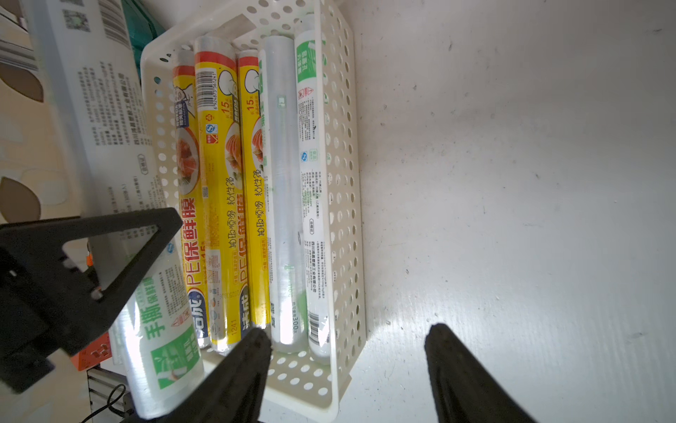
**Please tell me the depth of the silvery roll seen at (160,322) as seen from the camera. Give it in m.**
Approximately 0.170 meters.

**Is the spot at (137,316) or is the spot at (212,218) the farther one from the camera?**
The spot at (212,218).

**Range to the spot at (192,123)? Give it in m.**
Approximately 0.261 meters.

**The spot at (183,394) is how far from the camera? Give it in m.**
Approximately 0.178 meters.

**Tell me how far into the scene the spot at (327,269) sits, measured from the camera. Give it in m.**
Approximately 0.179 meters.

